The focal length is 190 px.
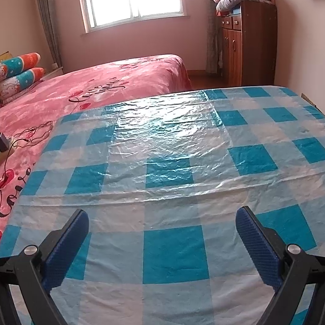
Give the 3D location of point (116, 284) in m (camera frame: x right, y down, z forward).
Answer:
(-0.040, 0.108, 0.138)

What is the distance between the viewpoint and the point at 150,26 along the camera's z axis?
2.011 m

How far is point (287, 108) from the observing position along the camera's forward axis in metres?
0.325

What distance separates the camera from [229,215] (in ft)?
0.582

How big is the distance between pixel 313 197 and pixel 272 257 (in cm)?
16.7

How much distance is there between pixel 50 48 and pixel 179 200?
10.255 ft

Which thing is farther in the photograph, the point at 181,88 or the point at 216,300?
the point at 181,88

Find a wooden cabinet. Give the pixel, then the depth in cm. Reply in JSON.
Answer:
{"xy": [251, 45], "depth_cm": 114.0}

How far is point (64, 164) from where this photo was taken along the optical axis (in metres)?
0.279

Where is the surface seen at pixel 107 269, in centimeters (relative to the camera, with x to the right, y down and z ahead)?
(-5.1, 10.0, 15.0)

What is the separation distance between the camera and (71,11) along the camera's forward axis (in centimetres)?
184.2

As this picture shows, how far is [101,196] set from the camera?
0.220 meters

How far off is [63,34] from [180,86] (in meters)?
2.319

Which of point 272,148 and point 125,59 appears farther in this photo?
point 125,59

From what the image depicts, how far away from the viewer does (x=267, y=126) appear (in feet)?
0.935

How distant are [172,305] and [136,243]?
0.228 feet

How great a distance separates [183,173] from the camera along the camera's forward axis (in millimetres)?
232

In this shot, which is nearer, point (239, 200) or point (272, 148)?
point (239, 200)

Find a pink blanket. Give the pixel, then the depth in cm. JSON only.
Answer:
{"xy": [90, 91], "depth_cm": 84.9}
